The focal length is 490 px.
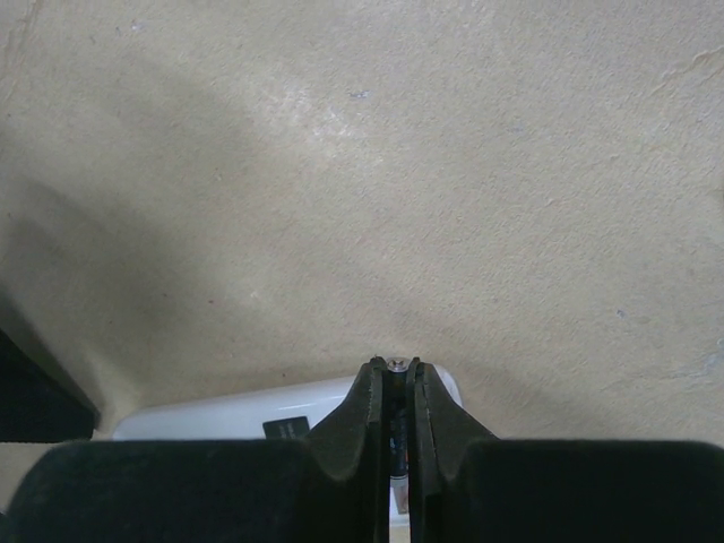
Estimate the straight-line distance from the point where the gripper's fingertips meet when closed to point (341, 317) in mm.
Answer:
42

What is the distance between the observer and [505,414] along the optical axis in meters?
0.171

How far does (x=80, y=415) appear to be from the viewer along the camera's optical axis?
20.2cm

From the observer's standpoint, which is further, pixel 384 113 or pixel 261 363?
pixel 261 363

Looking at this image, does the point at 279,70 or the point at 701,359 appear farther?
the point at 279,70

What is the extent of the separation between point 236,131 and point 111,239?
2.68 inches

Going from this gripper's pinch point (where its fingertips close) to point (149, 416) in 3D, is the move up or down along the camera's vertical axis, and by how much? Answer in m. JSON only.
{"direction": "down", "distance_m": 0.026}

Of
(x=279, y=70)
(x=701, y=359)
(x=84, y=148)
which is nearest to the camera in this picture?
(x=701, y=359)

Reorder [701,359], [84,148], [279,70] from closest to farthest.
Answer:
[701,359] → [279,70] → [84,148]

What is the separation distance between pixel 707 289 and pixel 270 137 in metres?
0.160

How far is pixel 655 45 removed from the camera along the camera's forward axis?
149 mm

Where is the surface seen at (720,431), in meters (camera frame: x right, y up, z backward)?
(0.121, -0.054, -0.154)

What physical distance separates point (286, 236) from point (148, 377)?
83 mm

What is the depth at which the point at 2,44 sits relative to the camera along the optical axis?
20.7 centimetres

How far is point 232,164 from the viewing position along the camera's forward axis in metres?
0.188

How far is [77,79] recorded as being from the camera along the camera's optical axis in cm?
20.1

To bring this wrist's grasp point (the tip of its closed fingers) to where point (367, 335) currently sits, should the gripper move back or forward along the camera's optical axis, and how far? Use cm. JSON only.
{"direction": "forward", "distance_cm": 3.4}

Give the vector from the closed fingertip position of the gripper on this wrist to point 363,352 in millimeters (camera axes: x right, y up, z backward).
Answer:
(-11, -2, -35)

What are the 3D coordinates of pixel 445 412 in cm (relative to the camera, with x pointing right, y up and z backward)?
(1.6, -2.8, -9.5)

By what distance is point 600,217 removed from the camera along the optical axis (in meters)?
0.157

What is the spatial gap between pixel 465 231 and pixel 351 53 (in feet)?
0.242

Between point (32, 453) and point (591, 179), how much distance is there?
254 mm

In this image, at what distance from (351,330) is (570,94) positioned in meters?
0.111

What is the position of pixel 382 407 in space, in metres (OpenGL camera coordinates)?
(0.004, -0.028, -0.100)

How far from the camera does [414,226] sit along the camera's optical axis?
0.173 meters

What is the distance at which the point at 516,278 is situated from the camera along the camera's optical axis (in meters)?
0.166

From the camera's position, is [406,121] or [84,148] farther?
[84,148]
